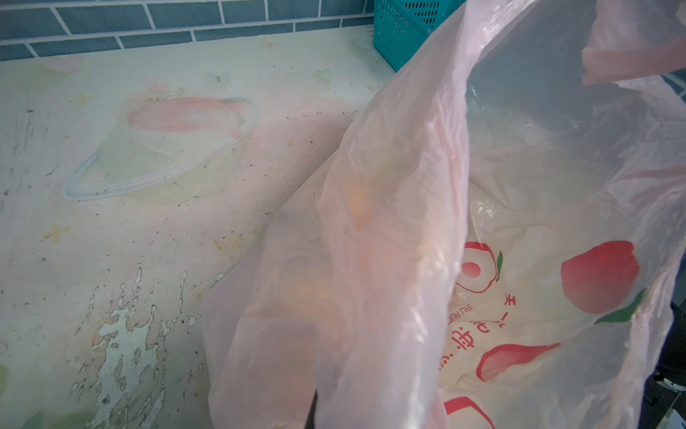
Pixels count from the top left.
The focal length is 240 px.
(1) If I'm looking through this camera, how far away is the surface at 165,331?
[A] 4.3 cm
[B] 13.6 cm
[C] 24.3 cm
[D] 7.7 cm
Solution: C
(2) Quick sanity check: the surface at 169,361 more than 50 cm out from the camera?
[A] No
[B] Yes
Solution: A
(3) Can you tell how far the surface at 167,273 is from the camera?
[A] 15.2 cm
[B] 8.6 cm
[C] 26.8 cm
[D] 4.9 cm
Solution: C
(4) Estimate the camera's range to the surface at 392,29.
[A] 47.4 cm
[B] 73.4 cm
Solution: A
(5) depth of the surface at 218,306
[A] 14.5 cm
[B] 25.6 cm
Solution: B
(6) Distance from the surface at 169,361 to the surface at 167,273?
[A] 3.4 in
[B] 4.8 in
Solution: A
